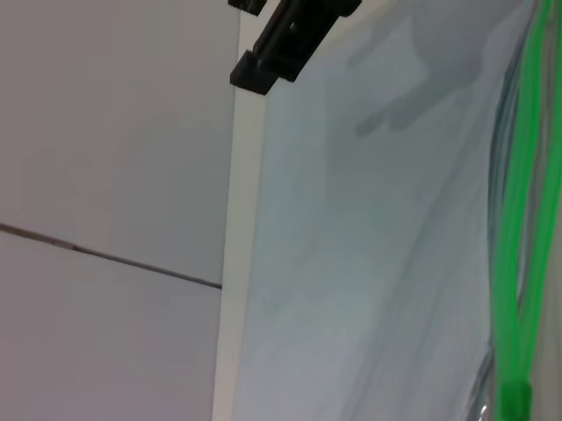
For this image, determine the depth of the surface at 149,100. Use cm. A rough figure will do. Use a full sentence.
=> Measured from the camera, the surface at 149,100 is 43 cm away.
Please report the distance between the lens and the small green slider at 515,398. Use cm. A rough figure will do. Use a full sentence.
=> The depth of the small green slider at 515,398 is 22 cm.
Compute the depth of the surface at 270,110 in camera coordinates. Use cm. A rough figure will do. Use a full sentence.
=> Measured from the camera, the surface at 270,110 is 45 cm away.
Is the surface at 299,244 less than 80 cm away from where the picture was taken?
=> yes
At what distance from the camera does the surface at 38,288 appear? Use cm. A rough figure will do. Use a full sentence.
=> Measured from the camera, the surface at 38,288 is 33 cm away.
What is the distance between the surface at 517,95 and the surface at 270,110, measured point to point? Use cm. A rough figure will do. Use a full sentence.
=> A string stretched from the surface at 517,95 to the surface at 270,110 would measure 22 cm.
